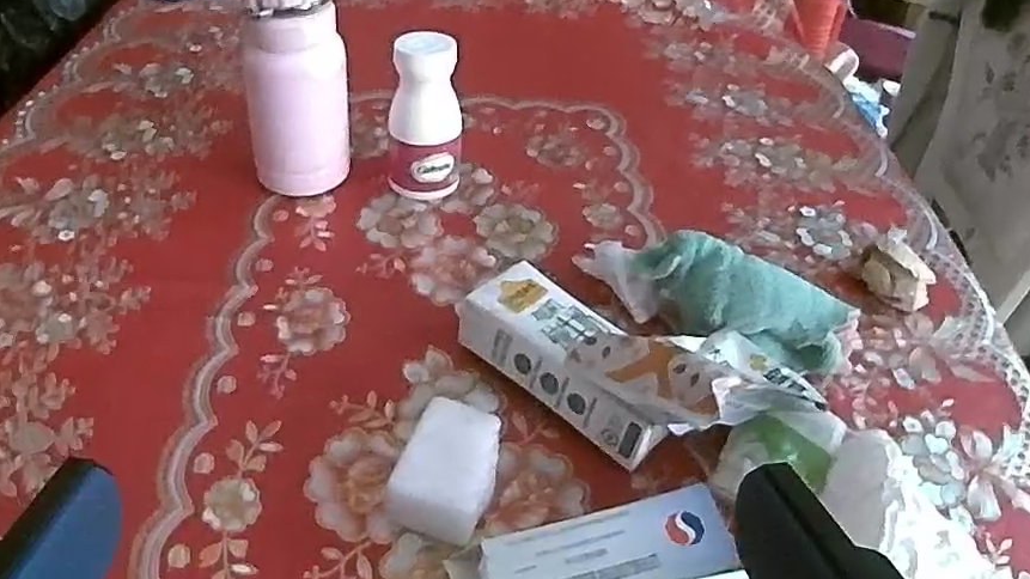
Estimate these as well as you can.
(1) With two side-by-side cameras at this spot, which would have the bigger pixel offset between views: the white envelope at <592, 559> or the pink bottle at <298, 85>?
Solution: the white envelope
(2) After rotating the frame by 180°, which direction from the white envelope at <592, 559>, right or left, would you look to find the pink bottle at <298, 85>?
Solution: right
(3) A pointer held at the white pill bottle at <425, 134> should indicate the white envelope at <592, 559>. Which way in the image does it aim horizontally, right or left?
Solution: right
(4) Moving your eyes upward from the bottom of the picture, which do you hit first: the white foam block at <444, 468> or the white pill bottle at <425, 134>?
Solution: the white foam block
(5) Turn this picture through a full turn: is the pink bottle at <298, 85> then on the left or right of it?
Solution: left
